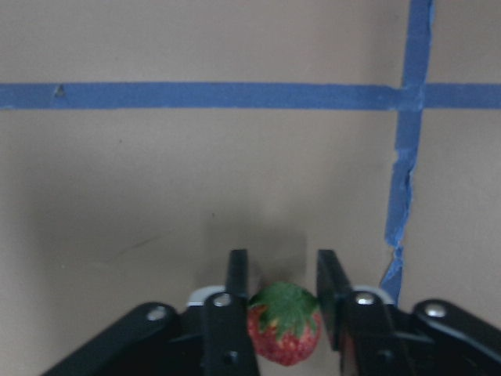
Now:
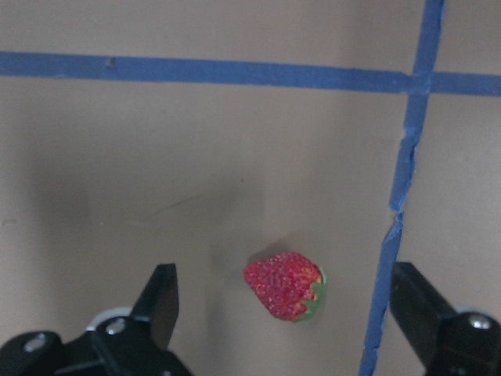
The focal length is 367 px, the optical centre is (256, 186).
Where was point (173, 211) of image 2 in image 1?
[136, 251]
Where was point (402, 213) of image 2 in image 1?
[401, 248]
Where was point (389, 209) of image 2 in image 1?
[385, 244]
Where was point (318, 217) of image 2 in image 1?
[301, 254]
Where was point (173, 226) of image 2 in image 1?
[137, 268]
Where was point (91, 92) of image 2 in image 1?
[40, 122]
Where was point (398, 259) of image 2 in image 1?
[399, 301]
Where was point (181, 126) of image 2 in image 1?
[139, 156]
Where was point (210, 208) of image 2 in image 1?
[177, 247]
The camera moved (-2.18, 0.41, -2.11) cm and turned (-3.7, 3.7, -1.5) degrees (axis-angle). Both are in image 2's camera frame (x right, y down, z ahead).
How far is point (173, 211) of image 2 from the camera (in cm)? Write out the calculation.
Match in image 1: (136, 251)
Lens distortion: small
Without the rotation = (136, 251) rotated by (3.7, -3.7, 1.5) degrees = (109, 225)
Disparity in x = 109 - 173 = -64 px
Pixels from centre = 109 - 256 = -147 px
Depth = (focal length * move right - pixels from centre * move ahead) / disparity = (367 * (-2.18) - (-147) * (-2.11)) / (-64) = (-800.06 - 310.17) / (-64) = -1110.23 / (-64) = 17.3 cm
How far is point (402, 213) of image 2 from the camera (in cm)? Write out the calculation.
Match in image 1: (401, 248)
Lens distortion: small
Without the rotation = (401, 248) rotated by (3.7, -3.7, 1.5) degrees = (372, 226)
Disparity in x = 372 - 402 = -30 px
Pixels from centre = 372 - 256 = 116 px
Depth = (focal length * move right - pixels from centre * move ahead) / disparity = (367 * (-2.18) - 116 * (-2.11)) / (-30) = (-800.06 - (-244.76)) / (-30) = -555.3 / (-30) = 18.5 cm
